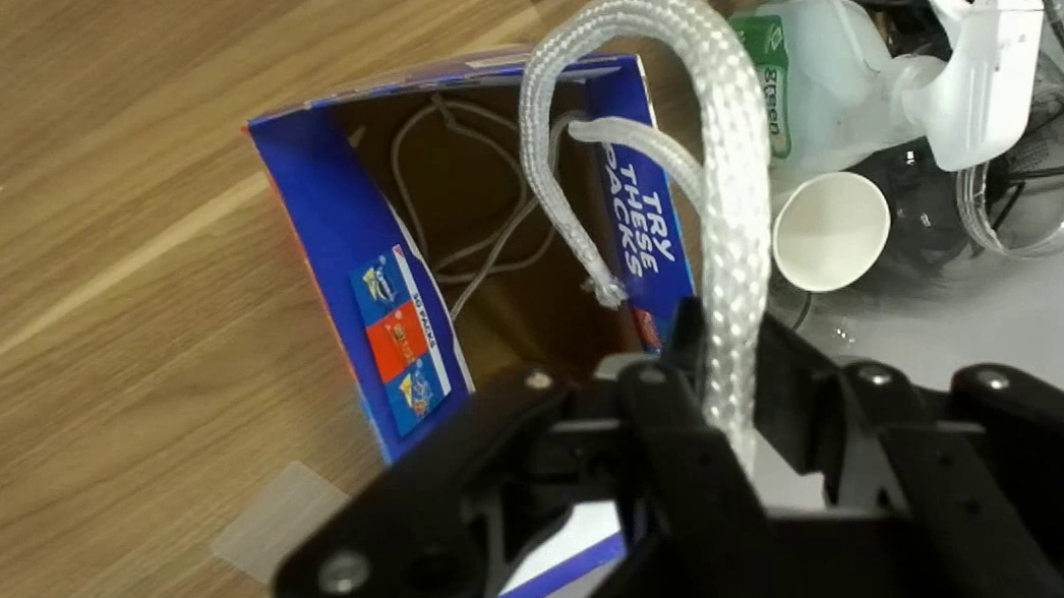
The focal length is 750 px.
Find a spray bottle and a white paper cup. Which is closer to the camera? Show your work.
Spray bottle: pixel (823, 43), depth ≈ 46.7 cm
White paper cup: pixel (830, 233), depth ≈ 55.6 cm
Depths: 46.7 < 55.6
Answer: spray bottle
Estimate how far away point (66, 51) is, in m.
0.456
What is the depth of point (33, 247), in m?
0.477
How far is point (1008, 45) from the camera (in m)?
0.350
